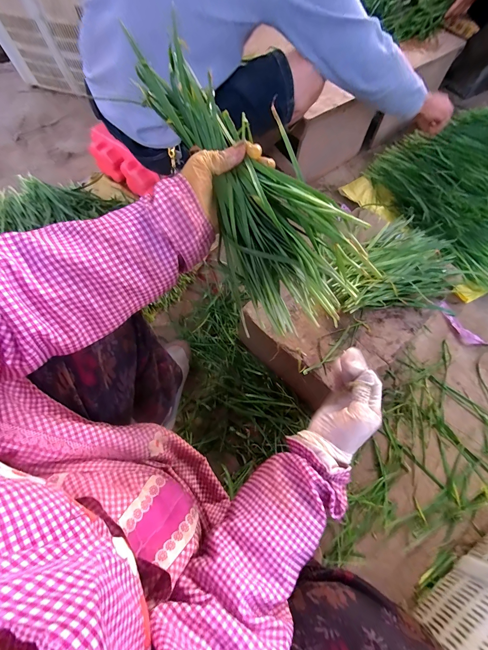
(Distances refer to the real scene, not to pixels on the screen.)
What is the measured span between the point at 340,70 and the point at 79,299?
2.519ft

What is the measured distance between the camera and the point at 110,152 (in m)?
0.870

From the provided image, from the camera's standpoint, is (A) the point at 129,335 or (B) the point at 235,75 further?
(B) the point at 235,75

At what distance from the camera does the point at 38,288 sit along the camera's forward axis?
26.5 cm

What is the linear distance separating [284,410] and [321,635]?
1.388 ft

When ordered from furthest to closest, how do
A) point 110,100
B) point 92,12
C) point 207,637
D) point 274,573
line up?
point 110,100
point 92,12
point 274,573
point 207,637

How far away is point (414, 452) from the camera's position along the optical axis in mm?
677

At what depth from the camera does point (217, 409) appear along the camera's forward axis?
27.61 inches

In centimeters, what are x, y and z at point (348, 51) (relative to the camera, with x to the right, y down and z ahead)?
(22.8, -59.7, 60.8)

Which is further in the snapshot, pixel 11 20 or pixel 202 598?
pixel 11 20

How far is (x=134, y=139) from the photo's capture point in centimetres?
70.2

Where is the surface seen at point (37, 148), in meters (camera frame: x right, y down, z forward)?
(-0.755, -0.644, 1.019)

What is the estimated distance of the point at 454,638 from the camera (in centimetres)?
45.1

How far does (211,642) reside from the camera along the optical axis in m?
0.245

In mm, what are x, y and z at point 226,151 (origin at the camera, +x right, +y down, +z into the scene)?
(-19, -191, 306)

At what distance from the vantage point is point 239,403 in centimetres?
70.2

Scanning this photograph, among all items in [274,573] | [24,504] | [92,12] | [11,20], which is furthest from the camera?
[11,20]

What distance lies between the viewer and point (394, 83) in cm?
63.8

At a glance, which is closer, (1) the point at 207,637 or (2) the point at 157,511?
(1) the point at 207,637

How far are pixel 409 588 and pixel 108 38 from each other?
4.115 ft

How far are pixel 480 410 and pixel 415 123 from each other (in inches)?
42.28

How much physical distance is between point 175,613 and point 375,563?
54.3 cm

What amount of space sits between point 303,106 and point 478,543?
3.530ft
